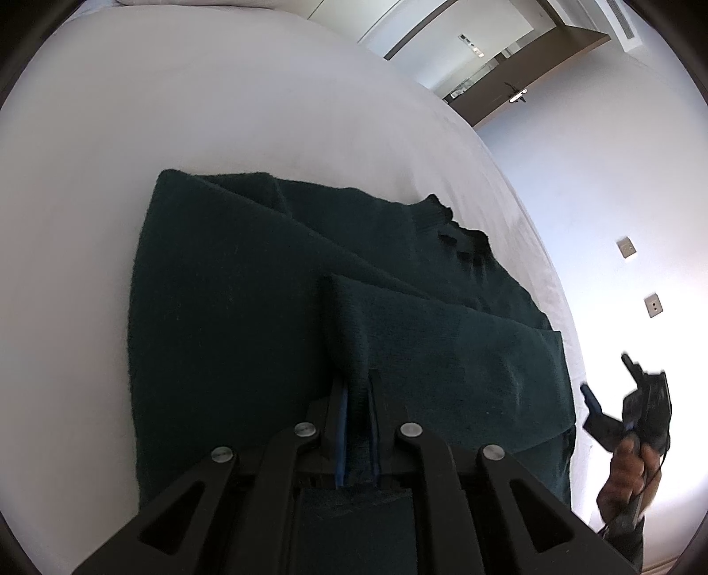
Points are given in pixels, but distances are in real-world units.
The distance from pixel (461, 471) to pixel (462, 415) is 10 cm.
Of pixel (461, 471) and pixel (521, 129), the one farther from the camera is pixel (521, 129).
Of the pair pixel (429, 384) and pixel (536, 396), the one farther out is pixel (536, 396).
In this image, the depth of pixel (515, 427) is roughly 17 cm.
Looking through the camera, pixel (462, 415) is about 15 cm away.
